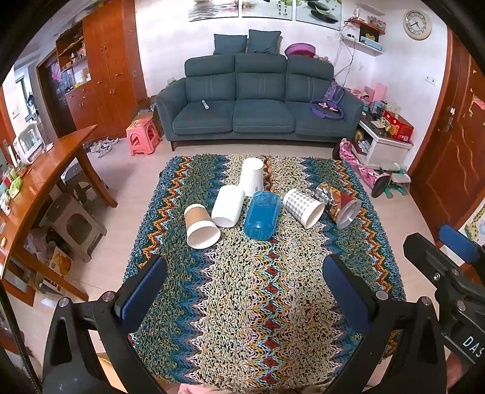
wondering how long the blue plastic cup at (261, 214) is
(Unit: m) 0.115 meters.
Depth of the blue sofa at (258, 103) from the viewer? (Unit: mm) 1787 millimeters, roughly.
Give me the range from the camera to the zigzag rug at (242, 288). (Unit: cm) It's roughly 33.5 centimeters from the lens.
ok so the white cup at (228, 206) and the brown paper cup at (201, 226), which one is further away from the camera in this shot The white cup is the more distant one.
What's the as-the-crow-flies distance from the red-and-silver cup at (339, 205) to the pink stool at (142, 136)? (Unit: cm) I get 195.4 centimeters.
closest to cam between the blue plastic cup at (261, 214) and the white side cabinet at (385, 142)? Looks like the blue plastic cup.
